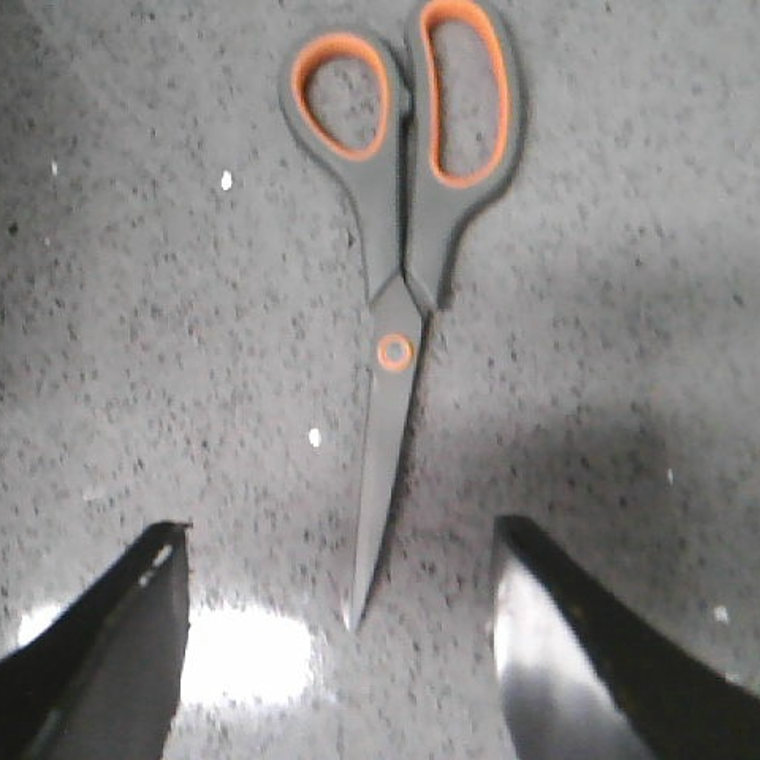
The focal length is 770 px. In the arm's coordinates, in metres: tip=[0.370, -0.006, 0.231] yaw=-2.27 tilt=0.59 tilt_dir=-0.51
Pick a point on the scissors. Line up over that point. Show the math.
Scissors: at (407, 246)
Spot straight below the gripper: (396, 555)
Gap right in the image ≈ 0.009 m
Gap up in the image ≈ 0.095 m
Image right, in the arm's axes = (cos(yaw), sin(yaw)) = (cos(-2.27), sin(-2.27)) = (-0.644, -0.765)
Image up, in the arm's axes = (-sin(yaw), cos(yaw)) = (0.765, -0.644)
Move = gap right · image right + gap up · image up = 0.009 · (-0.644, -0.765) + 0.095 · (0.765, -0.644) = (0.067, -0.068) m
New position = tip + move = (0.370, -0.006) + (0.067, -0.068) = (0.437, -0.074) m
Length of the move = √(0.067² + (-0.068)²) = 0.095 m
Lined up to begin with (within 0.02 m)? 0.095 ≥ 0.02, so no
